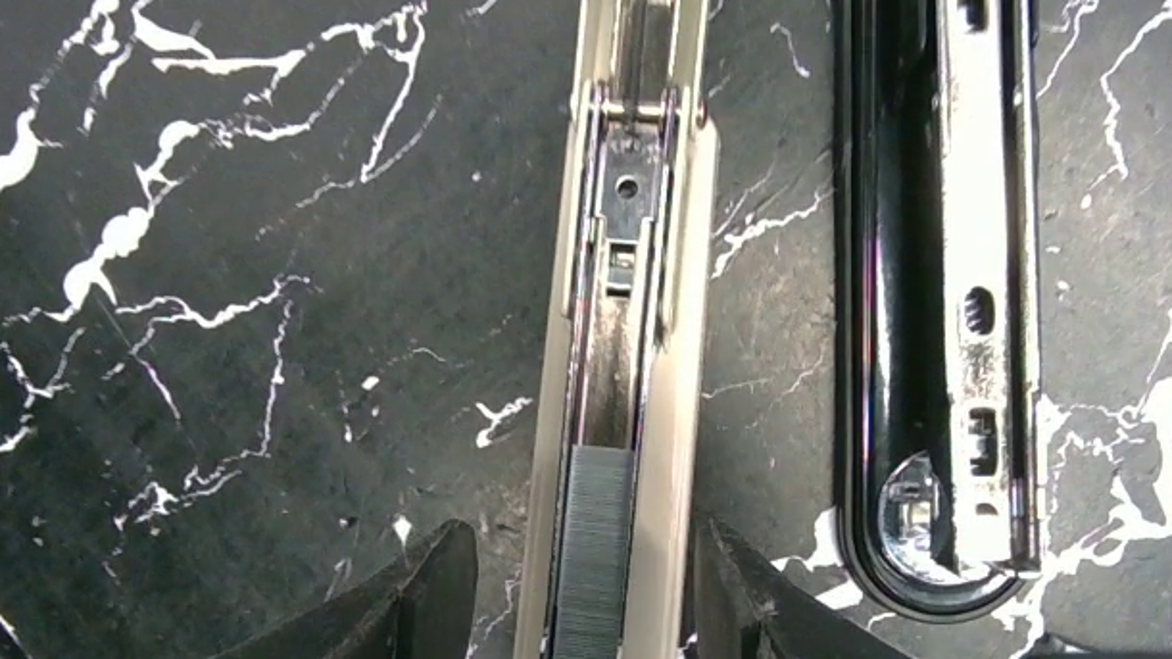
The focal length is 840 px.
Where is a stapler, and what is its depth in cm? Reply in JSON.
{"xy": [613, 450], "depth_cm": 15.9}
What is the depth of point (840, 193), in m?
0.18
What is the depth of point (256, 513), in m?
0.20
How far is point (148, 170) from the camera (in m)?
0.20
